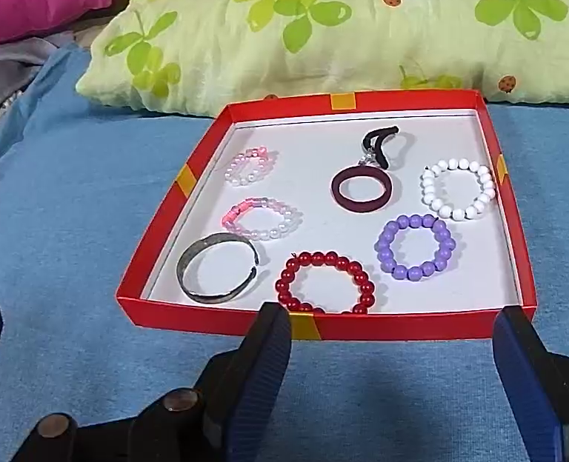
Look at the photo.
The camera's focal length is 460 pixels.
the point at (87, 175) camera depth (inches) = 19
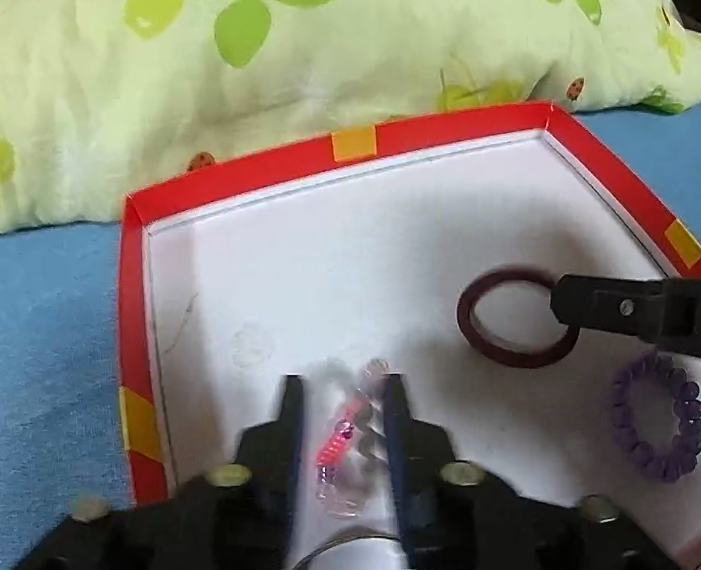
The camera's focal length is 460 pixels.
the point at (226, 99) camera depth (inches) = 9
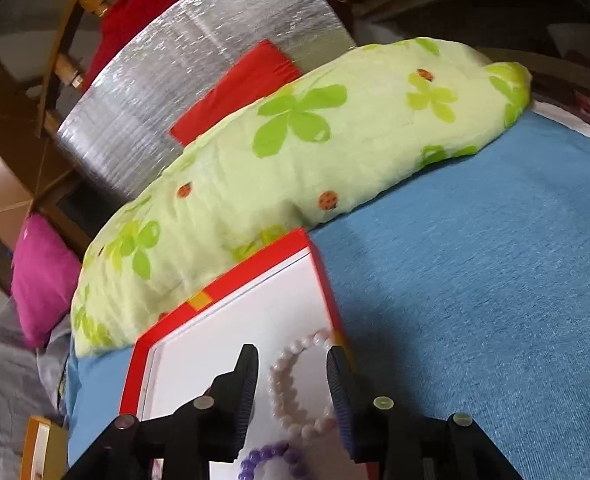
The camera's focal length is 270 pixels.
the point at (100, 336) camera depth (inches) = 13
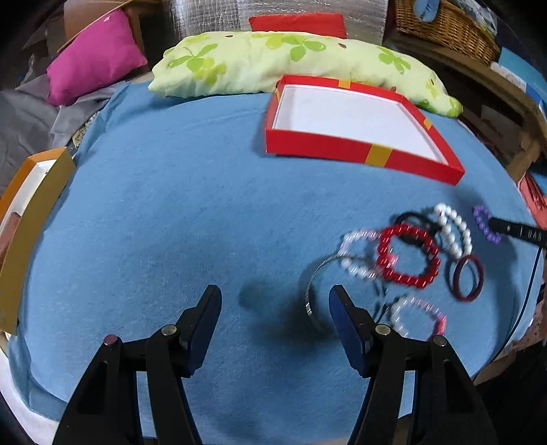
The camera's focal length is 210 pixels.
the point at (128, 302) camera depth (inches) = 6
